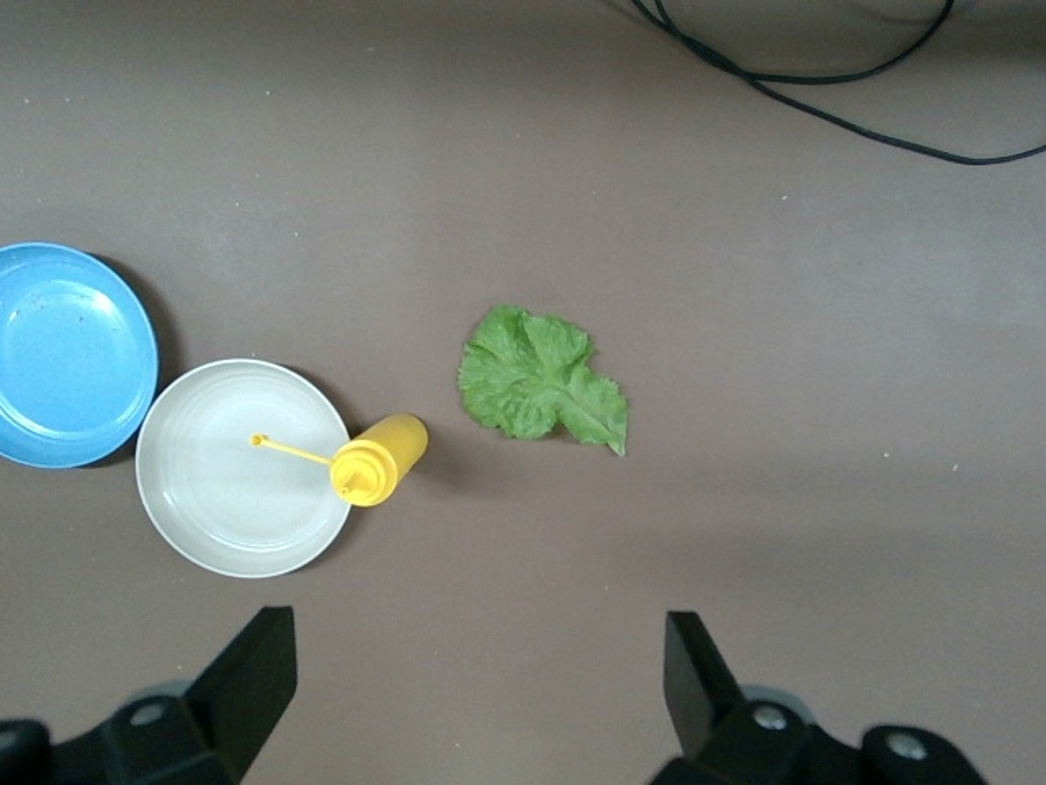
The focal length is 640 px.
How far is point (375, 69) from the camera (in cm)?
54.4
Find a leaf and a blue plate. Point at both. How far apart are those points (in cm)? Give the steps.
Leaf: pixel (528, 380), depth: about 55.7 cm
Blue plate: pixel (77, 342), depth: about 56.3 cm
Difference in the image plane: about 40.7 cm
Depth difference = 56.3 - 55.7 = 0.6 cm
Total distance = sqrt(difference in the image plane^2 + depth difference^2) = sqrt(40.7^2 + 0.6^2) = 40.7 cm
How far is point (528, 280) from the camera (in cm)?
56.2
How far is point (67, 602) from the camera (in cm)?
60.1
